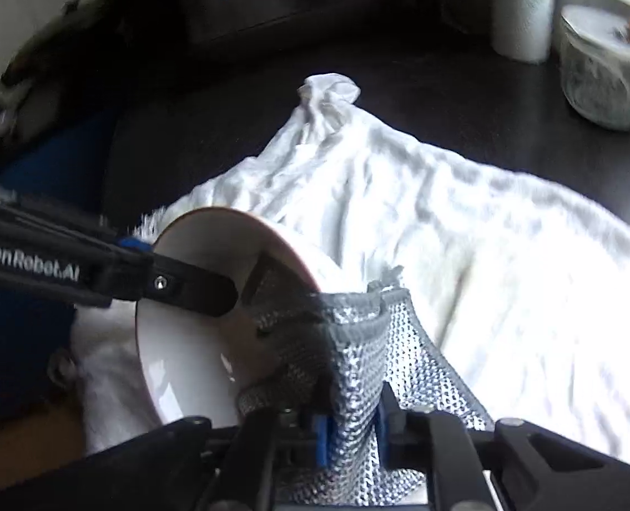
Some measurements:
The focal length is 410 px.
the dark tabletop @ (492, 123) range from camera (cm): 30.6
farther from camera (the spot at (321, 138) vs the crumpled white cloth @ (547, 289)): spot at (321, 138)
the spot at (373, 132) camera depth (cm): 31.3
